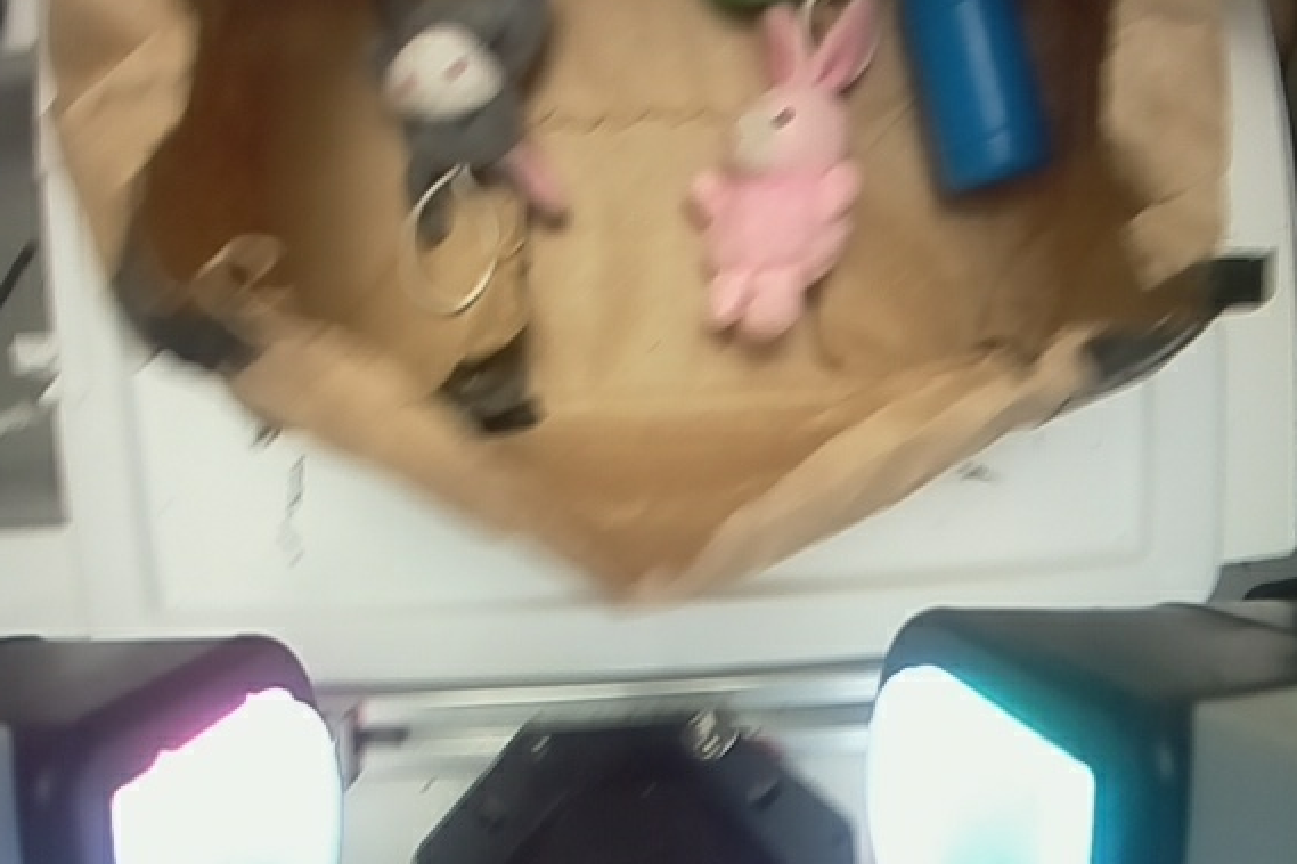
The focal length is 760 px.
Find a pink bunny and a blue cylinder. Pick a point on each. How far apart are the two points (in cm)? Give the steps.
Pink bunny: at (773, 208), depth ≈ 23.0 cm
Blue cylinder: at (969, 55), depth ≈ 22.3 cm
Difference across the image ≈ 7.6 cm
Depth difference = 23.0 - 22.3 = 0.7 cm
Straight-line distance = √(difference across the image² + depth difference²) = √(7.6² + 0.7²) = 7.6 cm
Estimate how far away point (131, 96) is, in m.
0.152
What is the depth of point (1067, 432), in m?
0.257
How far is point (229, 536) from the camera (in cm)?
28.5
